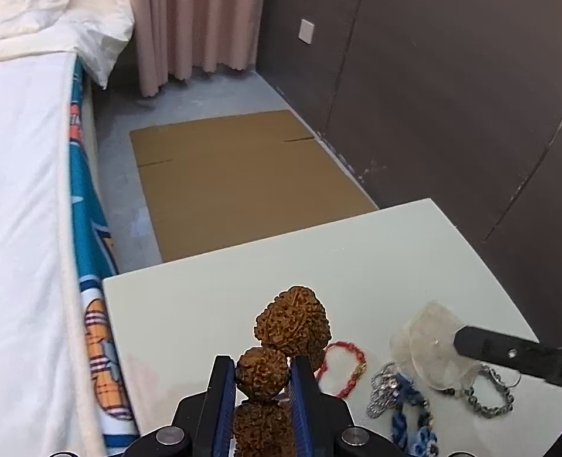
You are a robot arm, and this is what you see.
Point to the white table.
x=199, y=312

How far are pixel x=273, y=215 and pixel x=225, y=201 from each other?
15.0 centimeters

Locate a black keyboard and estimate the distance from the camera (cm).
I can't answer that: there isn't a black keyboard in the photo.

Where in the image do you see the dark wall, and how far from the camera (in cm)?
x=463, y=42, 71.5 centimeters

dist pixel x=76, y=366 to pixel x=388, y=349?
28.9 centimeters

